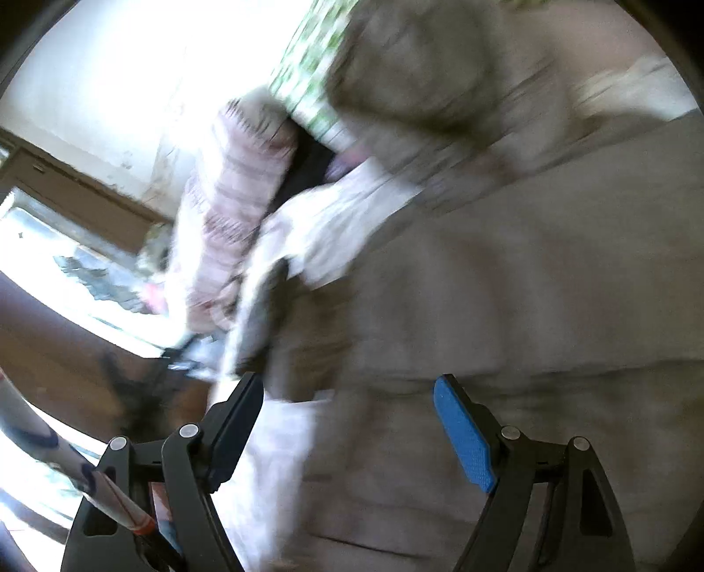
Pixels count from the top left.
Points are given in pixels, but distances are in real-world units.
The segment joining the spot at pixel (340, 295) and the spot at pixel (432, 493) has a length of 25.2cm.
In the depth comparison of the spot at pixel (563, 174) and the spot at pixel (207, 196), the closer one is the spot at pixel (563, 174).
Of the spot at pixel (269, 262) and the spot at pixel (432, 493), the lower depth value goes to the spot at pixel (432, 493).
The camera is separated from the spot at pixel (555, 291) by 12.3cm.
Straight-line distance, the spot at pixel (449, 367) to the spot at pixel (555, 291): 8.7cm.
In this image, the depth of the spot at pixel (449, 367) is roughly 17.2cm.
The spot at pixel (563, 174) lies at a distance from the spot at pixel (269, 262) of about 59.4cm.
